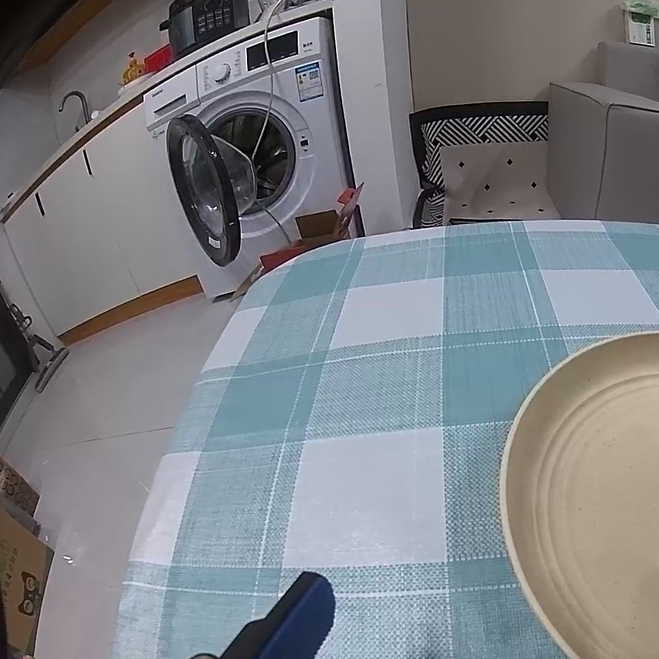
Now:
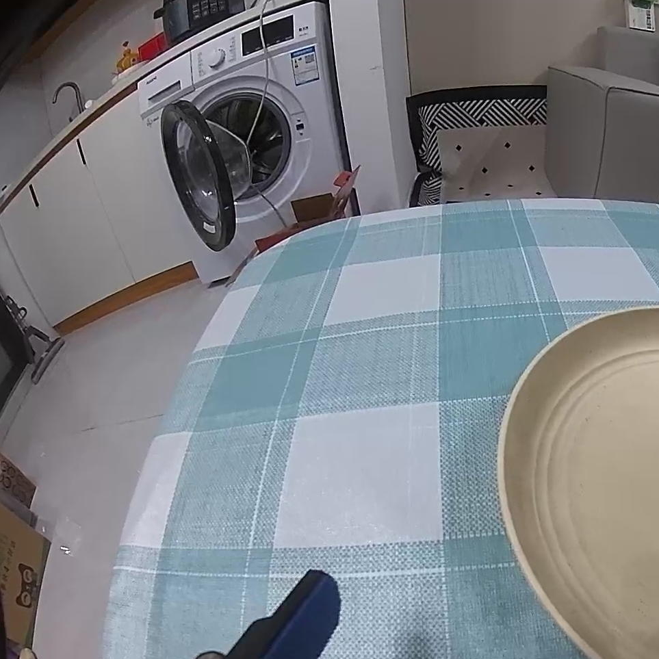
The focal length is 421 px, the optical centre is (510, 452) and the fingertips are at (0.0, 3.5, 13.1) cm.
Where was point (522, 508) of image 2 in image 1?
[523, 531]
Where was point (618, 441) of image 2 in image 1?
[617, 465]
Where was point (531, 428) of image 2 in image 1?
[533, 452]
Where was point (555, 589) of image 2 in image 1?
[554, 609]
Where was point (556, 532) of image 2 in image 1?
[556, 554]
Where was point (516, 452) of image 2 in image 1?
[518, 477]
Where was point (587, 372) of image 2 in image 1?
[588, 397]
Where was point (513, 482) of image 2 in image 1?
[515, 505]
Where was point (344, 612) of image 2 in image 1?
[351, 629]
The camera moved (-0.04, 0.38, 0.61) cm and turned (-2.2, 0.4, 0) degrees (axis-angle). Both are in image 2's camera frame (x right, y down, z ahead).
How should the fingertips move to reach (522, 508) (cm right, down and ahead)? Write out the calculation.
In image 1: (523, 531)
Lens distortion: small
Corrected for the turn = (523, 531) rotated by (2.2, -0.4, 0) degrees = (520, 514)
Disparity in y = 514 - 508 = 6 px, too small to triangulate
Depth by eye ≈ 14.8 cm
Right of the camera = (x - centre x) · depth / focal length = (522 - 510) · 14.8 / 421 = 0.4 cm
Down from the camera = (y - centre y) · depth / focal length = (508 - 452) · 14.8 / 421 = 2.0 cm
From the fingertips = (right, down, depth) - fingertips = (0.4, 2.0, 14.8) - (0.0, 3.5, 13.1) = (0.4, -1.5, 1.7) cm
If I closed now, would that point be between the fingertips? no
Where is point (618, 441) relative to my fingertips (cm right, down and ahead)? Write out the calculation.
In image 1: (617, 465)
Lens distortion: small
Corrected for the turn = (617, 465) rotated by (2.2, -0.4, 0) degrees = (614, 449)
Disparity in y = 449 - 441 = 8 px, too small to triangulate
Depth by eye ≈ 18.1 cm
Right of the camera = (x - centre x) · depth / focal length = (618 - 510) · 18.1 / 421 = 4.6 cm
Down from the camera = (y - centre y) · depth / focal length = (441 - 452) · 18.1 / 421 = -0.5 cm
From the fingertips = (right, down, depth) - fingertips = (4.6, -0.5, 18.1) - (0.0, 3.5, 13.1) = (4.6, -4.0, 5.0) cm
If I closed now, would that point be between the fingertips? no
